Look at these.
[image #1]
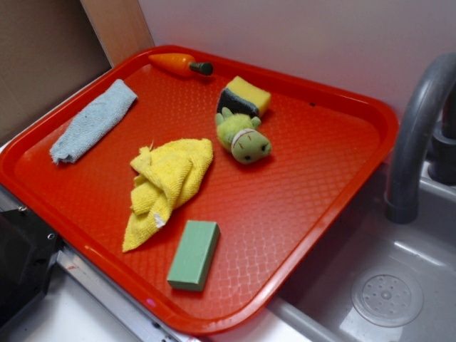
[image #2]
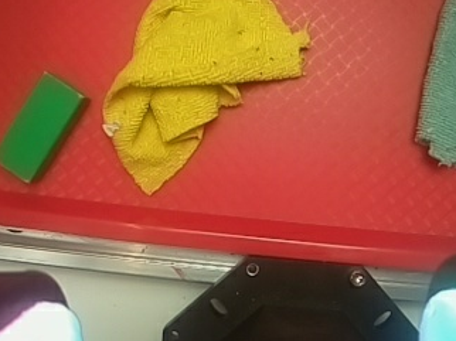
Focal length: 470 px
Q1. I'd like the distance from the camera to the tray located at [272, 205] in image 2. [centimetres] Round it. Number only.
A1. 29

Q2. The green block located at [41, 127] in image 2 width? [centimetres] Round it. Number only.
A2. 3

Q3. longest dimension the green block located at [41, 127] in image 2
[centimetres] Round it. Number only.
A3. 6

